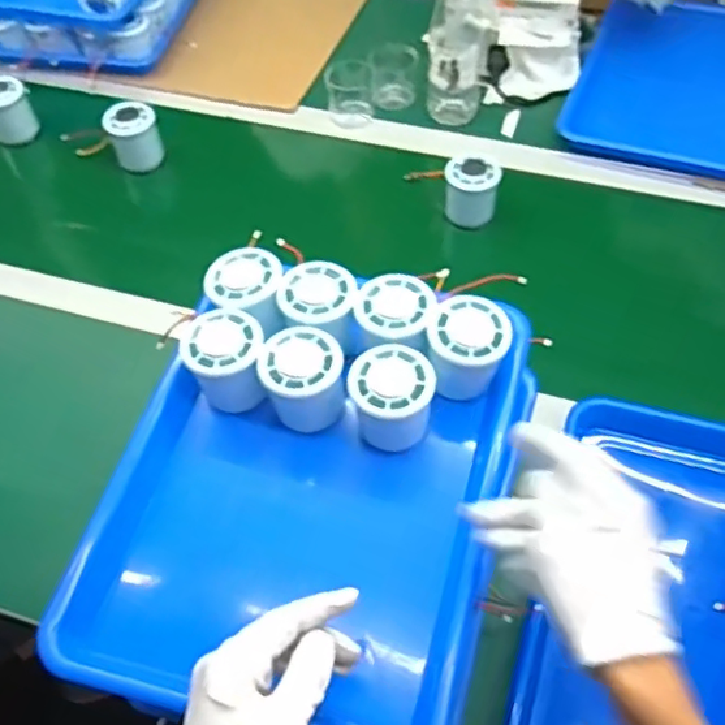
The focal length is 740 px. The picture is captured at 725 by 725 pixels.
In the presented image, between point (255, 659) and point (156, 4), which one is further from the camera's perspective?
point (156, 4)

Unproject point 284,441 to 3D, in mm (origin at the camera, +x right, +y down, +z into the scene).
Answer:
(-58, 60, 546)

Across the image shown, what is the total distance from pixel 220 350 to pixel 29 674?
896 mm

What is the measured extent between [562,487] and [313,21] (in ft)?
3.55

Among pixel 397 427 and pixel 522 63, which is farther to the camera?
pixel 522 63

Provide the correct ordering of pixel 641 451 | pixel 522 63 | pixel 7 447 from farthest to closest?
1. pixel 522 63
2. pixel 7 447
3. pixel 641 451

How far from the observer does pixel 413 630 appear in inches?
20.13

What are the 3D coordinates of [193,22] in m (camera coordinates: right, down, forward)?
(-0.270, -0.538, 1.241)

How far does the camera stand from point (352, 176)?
159.0 centimetres

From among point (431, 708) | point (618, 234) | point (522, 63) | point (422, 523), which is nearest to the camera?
point (431, 708)

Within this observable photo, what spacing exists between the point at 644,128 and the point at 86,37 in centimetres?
71.1

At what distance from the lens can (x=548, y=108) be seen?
948mm

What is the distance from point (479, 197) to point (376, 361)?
1.231 feet

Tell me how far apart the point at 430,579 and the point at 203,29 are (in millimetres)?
1050

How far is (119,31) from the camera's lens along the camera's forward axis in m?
1.00

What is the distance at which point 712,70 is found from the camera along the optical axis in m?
0.95

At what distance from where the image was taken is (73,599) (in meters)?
0.46

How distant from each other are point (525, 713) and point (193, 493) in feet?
0.95

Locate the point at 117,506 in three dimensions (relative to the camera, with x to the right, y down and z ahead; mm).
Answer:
(-164, 98, 489)

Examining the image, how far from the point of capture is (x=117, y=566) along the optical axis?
1.594ft

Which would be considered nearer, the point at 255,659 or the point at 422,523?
the point at 255,659

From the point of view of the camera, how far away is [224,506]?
1.744 feet

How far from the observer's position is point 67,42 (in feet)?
3.38
